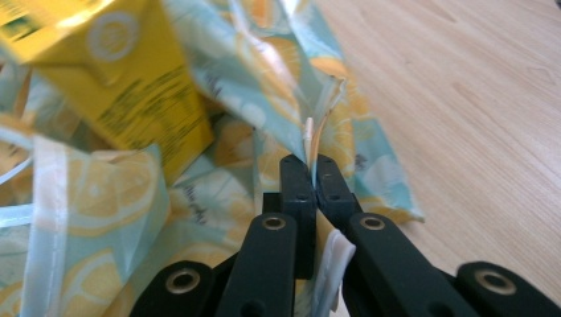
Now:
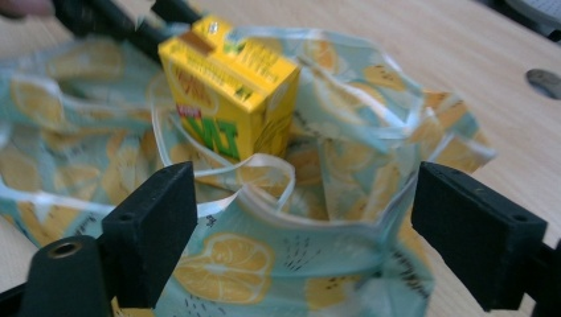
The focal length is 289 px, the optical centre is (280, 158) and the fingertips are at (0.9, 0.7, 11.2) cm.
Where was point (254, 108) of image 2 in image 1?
[41, 54]
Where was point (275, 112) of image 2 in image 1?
[132, 64]
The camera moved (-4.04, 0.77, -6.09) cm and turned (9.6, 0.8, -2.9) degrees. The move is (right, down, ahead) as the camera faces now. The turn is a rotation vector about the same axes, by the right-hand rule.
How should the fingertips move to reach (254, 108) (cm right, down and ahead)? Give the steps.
Match in image 1: (41, 54)
Lens distortion: small
With the camera's turn undone = (41, 54) rotated by (-9.6, -0.8, 2.9) degrees = (50, 94)
Shift in x = 50 - 254 = -204 px
Pixels from centre = 50 - 280 = -230 px
Depth = (focal length · move right - pixels from centre · move ahead) / shift = (289 · (-4.04) - (-230) · (-6.09)) / (-204) = (-1167.56 - 1400.7) / (-204) = -2568.26 / (-204) = 12.6 cm
Right of the camera = (x - centre x) · depth / focal length = (254 - 280) · 12.6 / 289 = -1.1 cm
Down from the camera = (y - centre y) · depth / focal length = (108 - 158) · 12.6 / 289 = -2.2 cm
Offset = (right, down, depth) - fingertips = (-1.1, -2.2, 12.6) - (0.9, 0.7, 11.2) = (-2.0, -2.9, 1.4) cm
If I closed now, would that point be between the fingertips? no
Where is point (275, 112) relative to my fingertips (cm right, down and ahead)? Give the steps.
Match in image 1: (132, 64)
Lens distortion: small
With the camera's turn undone = (132, 64) rotated by (-9.6, -0.8, 2.9) degrees = (137, 108)
Shift in x = 137 - 275 = -138 px
Pixels from centre = 137 - 280 = -143 px
Depth = (focal length · move right - pixels from centre · move ahead) / shift = (289 · (-4.04) - (-143) · (-6.09)) / (-138) = (-1167.56 - 870.87) / (-138) = -2038.43 / (-138) = 14.8 cm
Right of the camera = (x - centre x) · depth / focal length = (275 - 280) · 14.8 / 289 = -0.3 cm
Down from the camera = (y - centre y) · depth / focal length = (112 - 158) · 14.8 / 289 = -2.4 cm
Offset = (right, down, depth) - fingertips = (-0.3, -2.4, 14.8) - (0.9, 0.7, 11.2) = (-1.2, -3.1, 3.6) cm
If I closed now, would that point be between the fingertips? no
